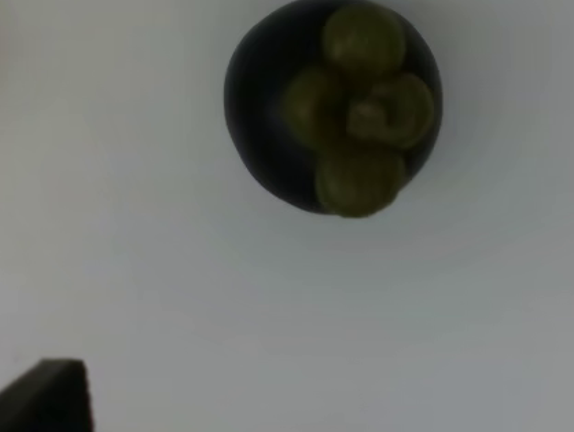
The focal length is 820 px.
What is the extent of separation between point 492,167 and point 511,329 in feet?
0.186

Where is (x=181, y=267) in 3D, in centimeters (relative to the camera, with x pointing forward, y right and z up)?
(28.8, -3.6, -1.8)

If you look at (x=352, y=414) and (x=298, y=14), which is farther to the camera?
(x=352, y=414)

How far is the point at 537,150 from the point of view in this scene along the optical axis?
0.900 feet

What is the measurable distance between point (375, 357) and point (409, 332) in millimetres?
15

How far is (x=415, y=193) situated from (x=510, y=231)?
0.115 ft

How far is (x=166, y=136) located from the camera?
0.281 metres

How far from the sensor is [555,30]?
269 millimetres

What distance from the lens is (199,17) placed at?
0.905 feet

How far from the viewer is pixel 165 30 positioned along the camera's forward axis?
0.909 ft

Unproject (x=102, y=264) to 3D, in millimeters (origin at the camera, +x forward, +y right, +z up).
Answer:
(289, -63, -16)

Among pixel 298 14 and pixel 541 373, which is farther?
pixel 541 373

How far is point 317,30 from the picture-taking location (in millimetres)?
230

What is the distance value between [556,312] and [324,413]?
88mm

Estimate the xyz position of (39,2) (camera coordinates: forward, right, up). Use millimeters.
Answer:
(279, -81, 70)

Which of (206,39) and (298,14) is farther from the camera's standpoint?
(206,39)

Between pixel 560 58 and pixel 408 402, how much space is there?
0.128 m

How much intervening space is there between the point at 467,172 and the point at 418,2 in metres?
0.059

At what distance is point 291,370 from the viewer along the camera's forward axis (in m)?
0.291

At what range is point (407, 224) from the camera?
280mm

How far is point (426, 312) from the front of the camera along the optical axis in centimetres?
28.5
